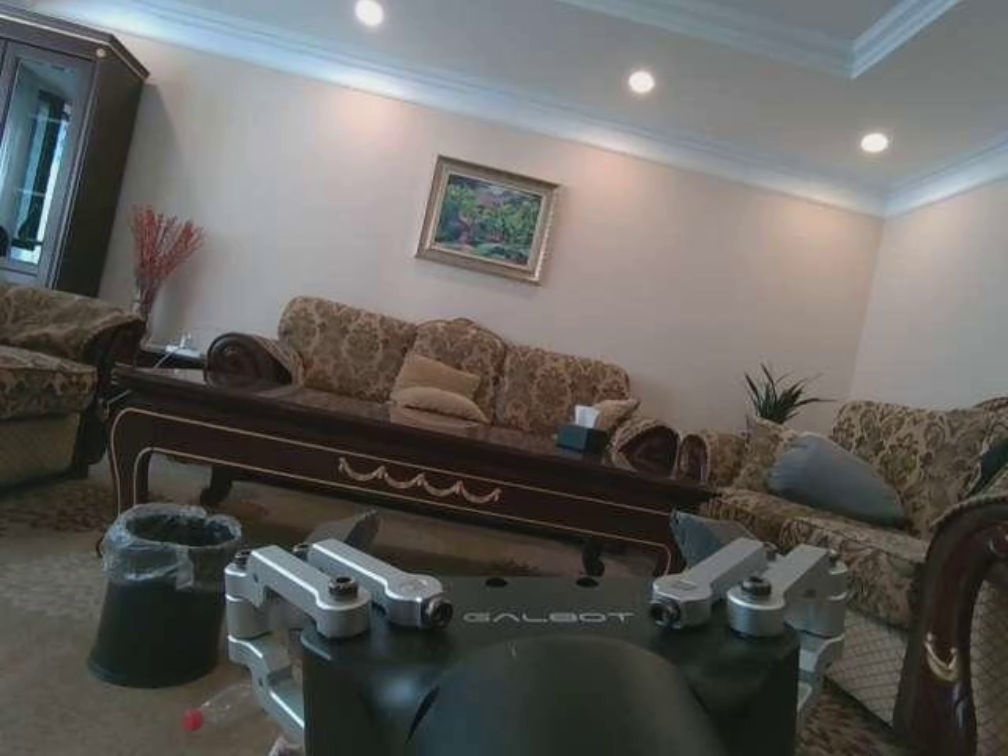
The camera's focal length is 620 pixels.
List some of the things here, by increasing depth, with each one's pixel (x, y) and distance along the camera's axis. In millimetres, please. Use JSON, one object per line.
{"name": "clear plastic bottle", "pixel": [227, 707], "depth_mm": 1046}
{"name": "black trash can", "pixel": [159, 626], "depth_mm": 1123}
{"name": "floral sofa", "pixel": [926, 651], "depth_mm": 1420}
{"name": "beige pillow", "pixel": [400, 415], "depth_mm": 2051}
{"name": "tissue box", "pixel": [574, 437], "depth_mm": 2117}
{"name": "floral sofa", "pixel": [59, 352], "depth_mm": 2167}
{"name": "gray pillow", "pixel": [813, 471], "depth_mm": 2310}
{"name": "beige pillow", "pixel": [767, 440], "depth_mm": 2679}
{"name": "beige pillow", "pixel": [421, 397], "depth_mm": 2999}
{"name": "beige pillow", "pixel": [613, 413], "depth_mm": 3199}
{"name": "dark wood cabinet", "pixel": [70, 93], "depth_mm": 3318}
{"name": "beige pillow", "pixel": [418, 370], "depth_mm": 3485}
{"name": "floral sofa", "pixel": [323, 345], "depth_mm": 3503}
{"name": "red branch vase", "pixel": [144, 298], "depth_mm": 3555}
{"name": "green potted plant", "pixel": [774, 399], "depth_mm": 3848}
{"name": "framed painting", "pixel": [478, 218], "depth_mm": 3915}

